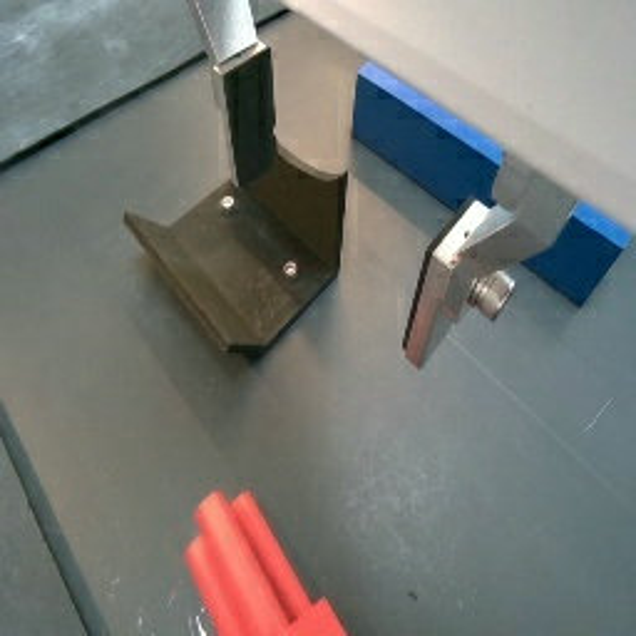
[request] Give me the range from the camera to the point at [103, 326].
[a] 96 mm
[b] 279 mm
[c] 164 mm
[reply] [b] 279 mm
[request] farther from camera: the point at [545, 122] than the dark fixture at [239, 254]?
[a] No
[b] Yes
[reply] [a] No
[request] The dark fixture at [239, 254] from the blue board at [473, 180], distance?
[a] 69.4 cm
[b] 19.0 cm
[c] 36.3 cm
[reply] [b] 19.0 cm
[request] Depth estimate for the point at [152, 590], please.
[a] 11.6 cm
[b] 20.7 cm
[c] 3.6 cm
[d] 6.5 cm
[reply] [b] 20.7 cm
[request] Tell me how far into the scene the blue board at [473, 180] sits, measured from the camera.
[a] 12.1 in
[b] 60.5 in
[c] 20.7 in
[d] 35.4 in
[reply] [a] 12.1 in
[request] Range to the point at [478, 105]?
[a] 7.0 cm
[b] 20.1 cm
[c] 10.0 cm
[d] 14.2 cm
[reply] [a] 7.0 cm
